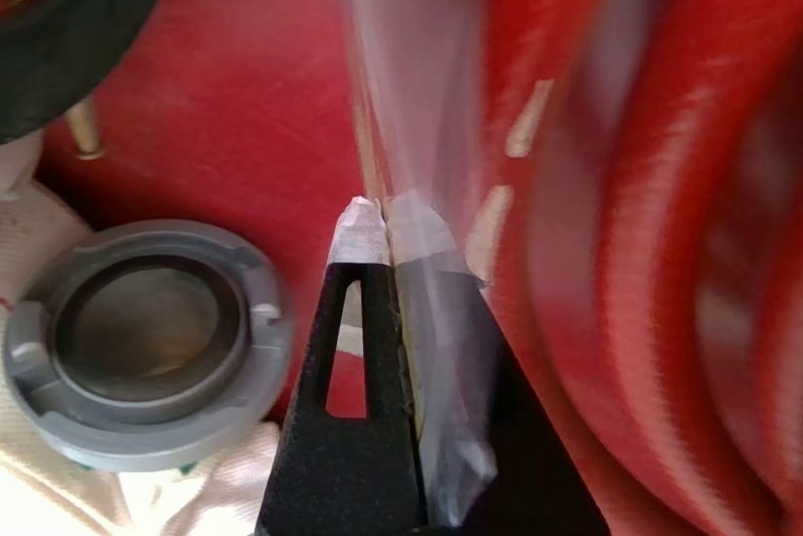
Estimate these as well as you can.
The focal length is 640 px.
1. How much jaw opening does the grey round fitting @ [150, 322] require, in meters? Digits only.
0.105
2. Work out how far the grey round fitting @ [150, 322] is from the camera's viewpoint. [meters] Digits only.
0.257
